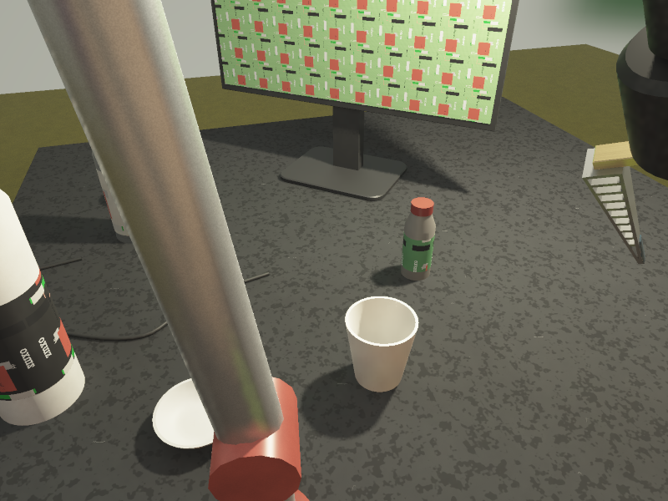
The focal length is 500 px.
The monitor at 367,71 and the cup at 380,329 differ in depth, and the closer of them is the cup.
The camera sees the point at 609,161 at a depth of 0.26 m.
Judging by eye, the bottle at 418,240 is 0.69 m from the camera.
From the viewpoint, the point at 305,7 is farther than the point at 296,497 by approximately 0.44 m.
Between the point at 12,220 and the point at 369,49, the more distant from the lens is the point at 369,49.
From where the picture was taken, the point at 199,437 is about 0.51 m away.
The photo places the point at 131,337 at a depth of 0.63 m.
